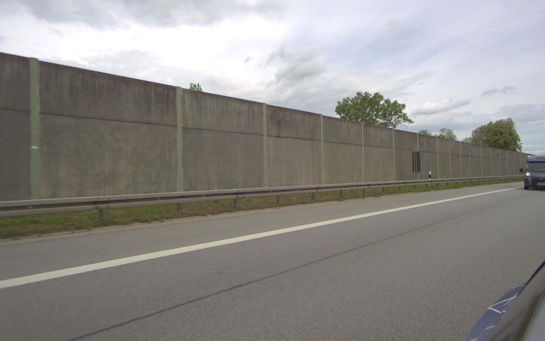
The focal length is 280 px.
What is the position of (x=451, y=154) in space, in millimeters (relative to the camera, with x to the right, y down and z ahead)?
(17035, -1479, 27376)

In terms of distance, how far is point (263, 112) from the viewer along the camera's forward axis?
12.7 m

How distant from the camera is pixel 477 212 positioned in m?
9.68

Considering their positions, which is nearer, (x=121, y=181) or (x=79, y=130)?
(x=79, y=130)

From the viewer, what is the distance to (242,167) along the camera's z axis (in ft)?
39.2

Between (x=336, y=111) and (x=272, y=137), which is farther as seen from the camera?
(x=336, y=111)

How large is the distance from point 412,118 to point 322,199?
4357 centimetres

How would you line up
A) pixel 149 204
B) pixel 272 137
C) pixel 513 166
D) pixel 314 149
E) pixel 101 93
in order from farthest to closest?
pixel 513 166
pixel 314 149
pixel 272 137
pixel 101 93
pixel 149 204

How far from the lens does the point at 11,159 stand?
723 cm

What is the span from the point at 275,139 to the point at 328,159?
388 cm

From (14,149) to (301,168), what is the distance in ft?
35.4

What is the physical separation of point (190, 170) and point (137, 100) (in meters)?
2.83

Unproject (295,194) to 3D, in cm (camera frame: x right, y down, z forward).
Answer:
(106, 104, 1294)

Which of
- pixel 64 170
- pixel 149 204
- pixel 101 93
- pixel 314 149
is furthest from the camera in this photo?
pixel 314 149

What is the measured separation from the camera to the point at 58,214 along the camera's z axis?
752 cm

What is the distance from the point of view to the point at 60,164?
7906 mm

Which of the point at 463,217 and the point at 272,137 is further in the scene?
the point at 272,137

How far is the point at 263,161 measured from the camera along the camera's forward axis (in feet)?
41.6

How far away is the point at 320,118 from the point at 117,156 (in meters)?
10.1

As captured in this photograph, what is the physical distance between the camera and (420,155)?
20.5 meters

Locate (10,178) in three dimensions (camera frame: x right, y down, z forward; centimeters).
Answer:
(-672, 18, 723)

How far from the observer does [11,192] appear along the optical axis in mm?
7214

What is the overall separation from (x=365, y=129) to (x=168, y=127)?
12.7m
